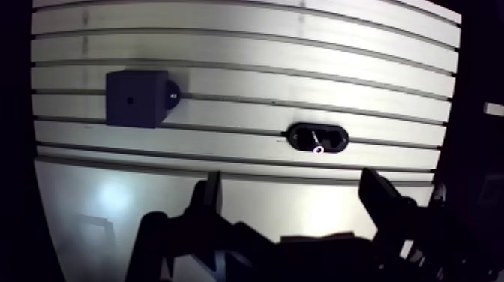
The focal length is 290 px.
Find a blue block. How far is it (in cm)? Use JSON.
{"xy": [135, 98], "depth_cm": 36.5}
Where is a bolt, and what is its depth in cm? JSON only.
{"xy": [315, 141], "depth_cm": 43.3}
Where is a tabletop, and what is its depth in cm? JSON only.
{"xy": [247, 46], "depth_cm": 41.5}
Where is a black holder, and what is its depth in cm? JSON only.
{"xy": [339, 140], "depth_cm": 43.5}
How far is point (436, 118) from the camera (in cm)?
45.8
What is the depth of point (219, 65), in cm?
42.9
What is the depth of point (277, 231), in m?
0.507
